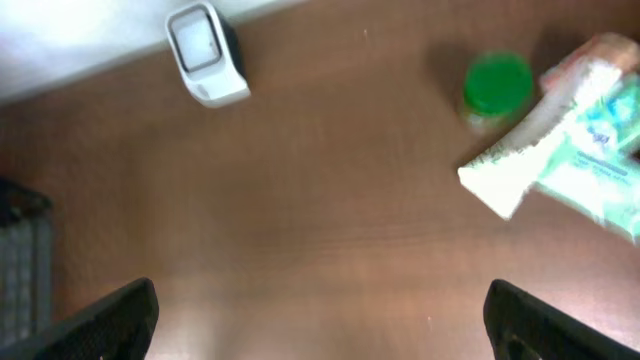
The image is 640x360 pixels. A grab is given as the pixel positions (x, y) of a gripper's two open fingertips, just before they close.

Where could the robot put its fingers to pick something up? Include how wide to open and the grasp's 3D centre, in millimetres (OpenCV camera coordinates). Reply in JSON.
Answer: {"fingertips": [[458, 78], [529, 109]], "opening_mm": 88, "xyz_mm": [211, -103, 387]}

